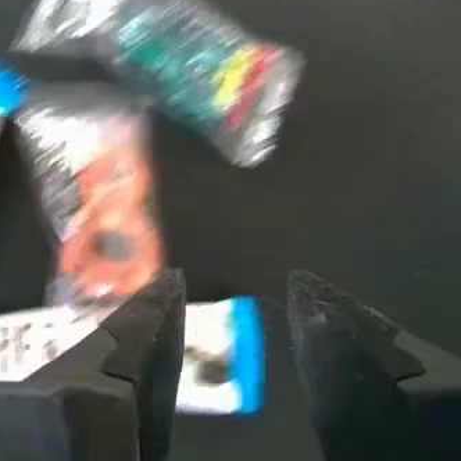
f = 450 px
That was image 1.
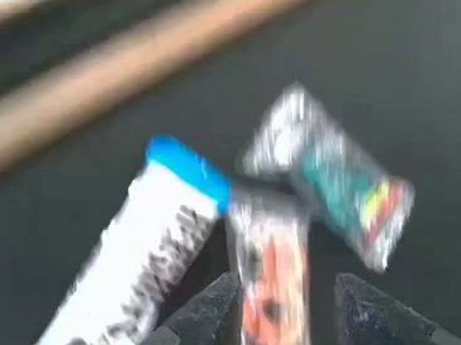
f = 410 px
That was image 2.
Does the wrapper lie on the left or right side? Right
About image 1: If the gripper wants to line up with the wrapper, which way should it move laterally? Left
